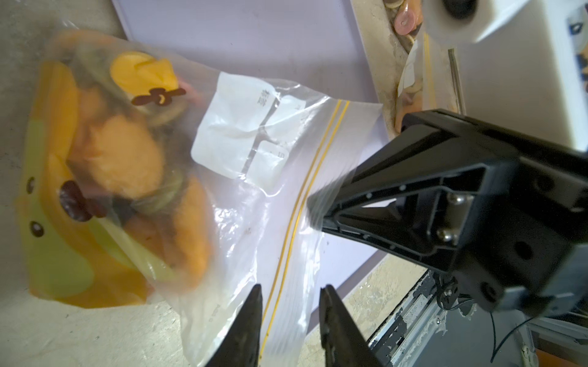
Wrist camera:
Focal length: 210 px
> What lateral offset separates the ziploc bag at [287, 133] from the gripper's fingertips?
Left: 0.3 centimeters.
> What is the vertical displacement of the ziploc bag at [287, 133] from the gripper axis in the gripper's own frame?
Options: up: 6.2 centimeters | down: 6.2 centimeters
up: 6.2 centimeters
> how far do I still have to push forward to be even with the ziploc bag at [287, 133]
Options: 2.4 centimeters | 1.5 centimeters | 3.9 centimeters
3.9 centimeters
